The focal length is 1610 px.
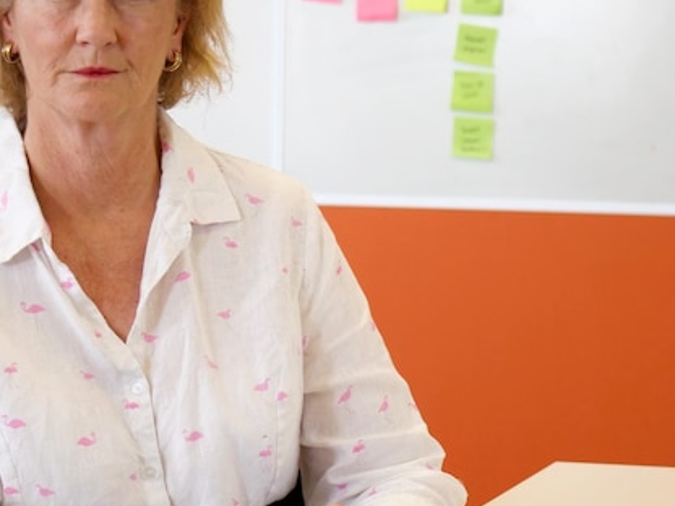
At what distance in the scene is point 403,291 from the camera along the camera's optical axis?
3439 mm

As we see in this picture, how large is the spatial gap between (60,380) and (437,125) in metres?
1.85

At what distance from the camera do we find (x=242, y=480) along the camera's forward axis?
174 cm

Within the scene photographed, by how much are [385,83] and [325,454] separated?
5.58 feet

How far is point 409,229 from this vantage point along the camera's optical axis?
3.43 m

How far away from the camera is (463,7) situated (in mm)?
3372

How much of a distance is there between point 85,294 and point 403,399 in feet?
1.26

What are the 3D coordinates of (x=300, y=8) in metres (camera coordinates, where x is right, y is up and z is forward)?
(-0.08, 0.52, 3.43)

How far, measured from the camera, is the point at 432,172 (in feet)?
11.2

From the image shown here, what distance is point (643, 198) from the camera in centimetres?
334

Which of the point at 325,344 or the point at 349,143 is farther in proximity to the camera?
the point at 349,143

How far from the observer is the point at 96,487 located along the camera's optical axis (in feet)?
5.41

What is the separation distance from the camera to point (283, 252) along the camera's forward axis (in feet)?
6.03

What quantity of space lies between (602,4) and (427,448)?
1.74 metres

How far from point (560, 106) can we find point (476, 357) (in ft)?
1.84

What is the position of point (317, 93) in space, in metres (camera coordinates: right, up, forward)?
(-0.04, 0.34, 3.44)

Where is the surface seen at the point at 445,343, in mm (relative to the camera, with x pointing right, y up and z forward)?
(230, -192, 3432)

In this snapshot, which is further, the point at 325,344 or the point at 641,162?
the point at 641,162

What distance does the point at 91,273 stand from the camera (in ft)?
5.84

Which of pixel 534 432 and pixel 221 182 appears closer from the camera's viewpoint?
pixel 221 182

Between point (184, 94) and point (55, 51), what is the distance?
0.91 feet
